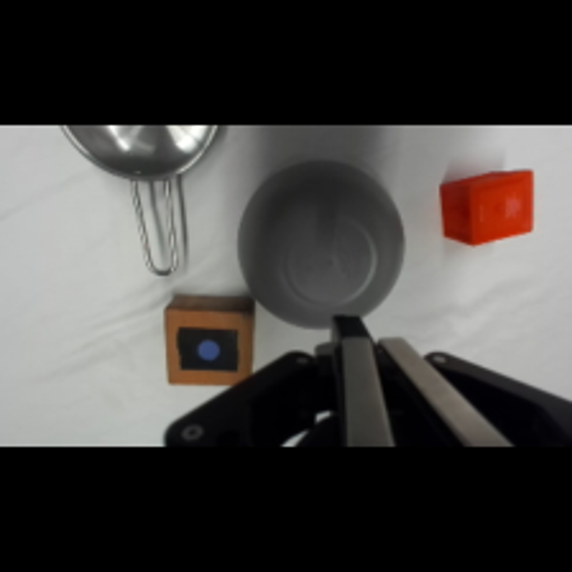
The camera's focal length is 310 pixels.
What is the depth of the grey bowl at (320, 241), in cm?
29.7
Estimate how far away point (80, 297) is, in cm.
34.2
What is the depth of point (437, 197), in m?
0.332
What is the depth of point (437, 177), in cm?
32.6
